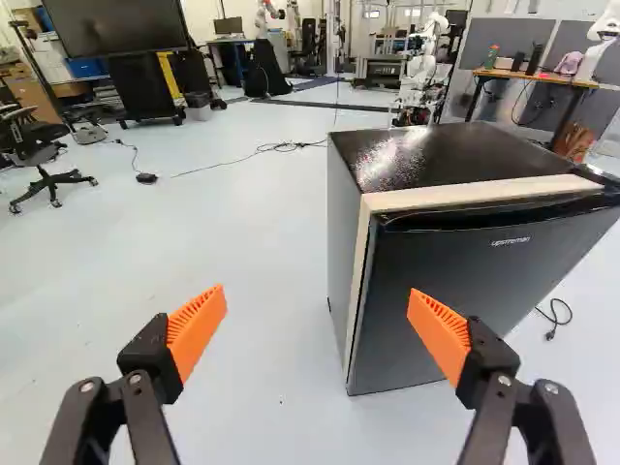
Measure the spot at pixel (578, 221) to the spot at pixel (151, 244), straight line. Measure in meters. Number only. 1.89
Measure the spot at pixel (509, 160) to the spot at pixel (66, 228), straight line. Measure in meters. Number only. 2.55
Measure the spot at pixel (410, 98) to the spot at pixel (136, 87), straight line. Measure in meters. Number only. 3.70
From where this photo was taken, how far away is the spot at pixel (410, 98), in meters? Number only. 2.58
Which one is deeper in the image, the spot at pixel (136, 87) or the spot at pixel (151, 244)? spot at pixel (136, 87)
